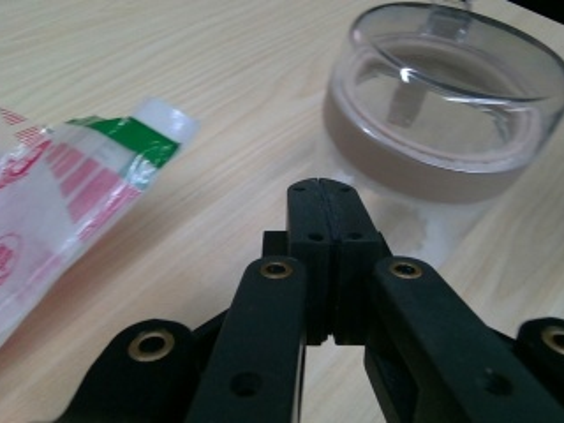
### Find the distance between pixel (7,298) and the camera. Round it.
0.13 m

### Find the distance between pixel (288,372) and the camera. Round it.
0.05 m

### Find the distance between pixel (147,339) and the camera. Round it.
0.06 m

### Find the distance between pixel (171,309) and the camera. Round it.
0.18 m

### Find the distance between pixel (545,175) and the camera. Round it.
0.25 m

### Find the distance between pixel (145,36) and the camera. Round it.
0.31 m

